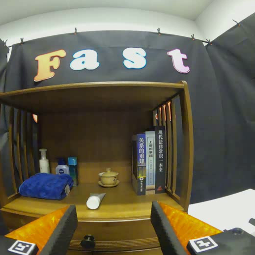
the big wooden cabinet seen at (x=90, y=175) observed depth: 71 cm
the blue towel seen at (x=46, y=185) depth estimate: 47 cm
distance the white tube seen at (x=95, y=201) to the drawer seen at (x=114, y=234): 13 cm
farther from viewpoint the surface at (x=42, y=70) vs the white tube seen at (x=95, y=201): the surface at (x=42, y=70)
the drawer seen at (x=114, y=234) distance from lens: 33 cm
